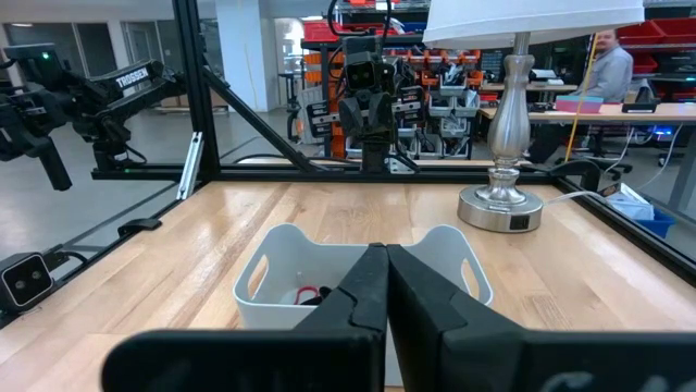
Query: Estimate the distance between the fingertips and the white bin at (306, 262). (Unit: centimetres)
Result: 26.6cm
